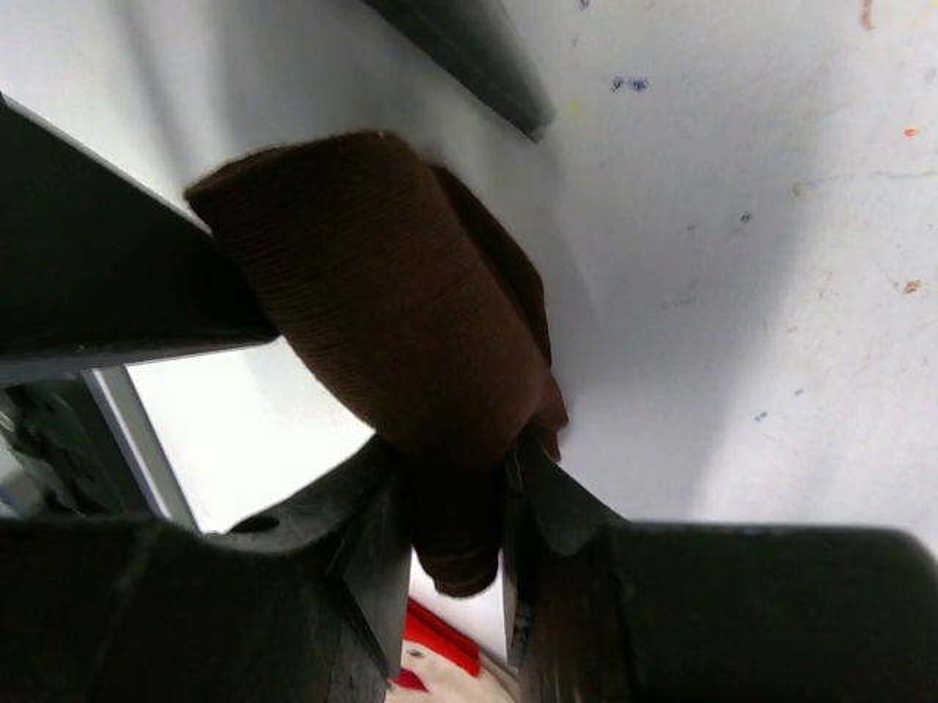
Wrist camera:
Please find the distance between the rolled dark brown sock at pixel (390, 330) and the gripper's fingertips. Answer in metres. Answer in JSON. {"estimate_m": 0.057}
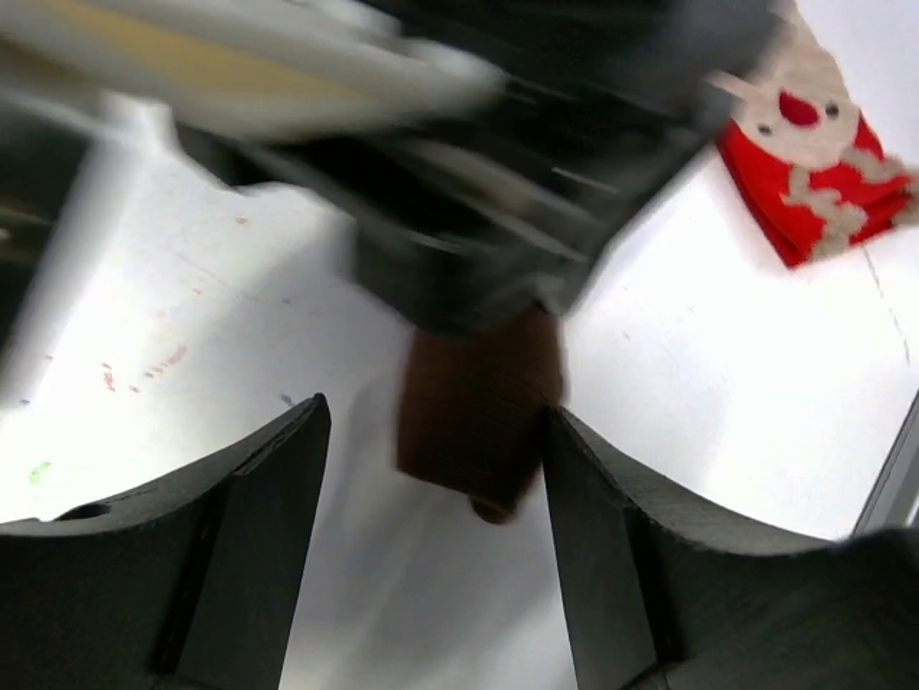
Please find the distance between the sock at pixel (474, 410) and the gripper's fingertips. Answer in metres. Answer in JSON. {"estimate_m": 0.015}
